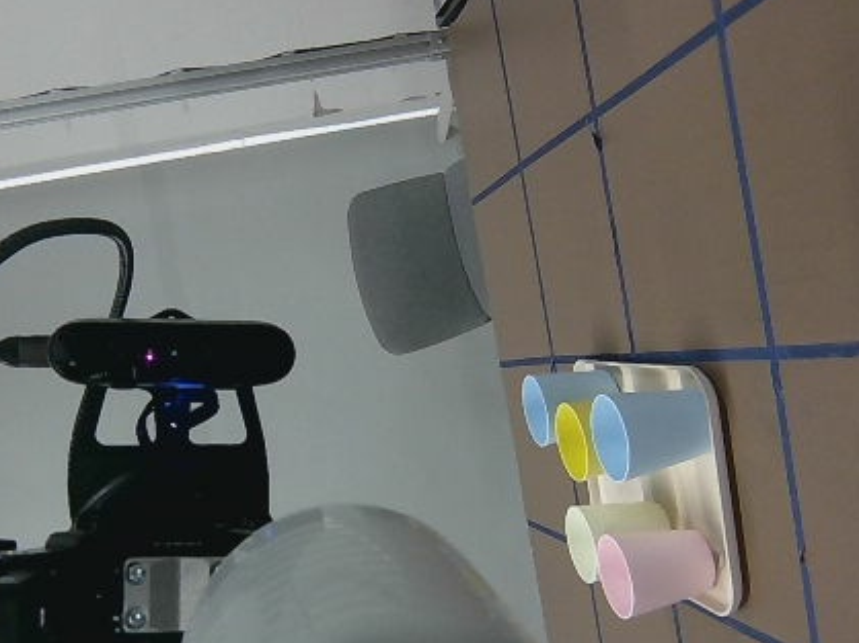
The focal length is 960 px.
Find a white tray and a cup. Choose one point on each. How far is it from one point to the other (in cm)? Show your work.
White tray: pixel (691, 489), depth ≈ 85.9 cm
Cup: pixel (650, 572), depth ≈ 82.5 cm
Offset in the image plane ≈ 8.4 cm
Depth offset = 85.9 - 82.5 = 3.4 cm
Straight-line distance = √(offset in the image plane² + depth offset²) = √(8.4² + 3.4²) = 9.1 cm
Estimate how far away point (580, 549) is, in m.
0.949
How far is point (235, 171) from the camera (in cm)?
249.8
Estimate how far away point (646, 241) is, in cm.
86.3
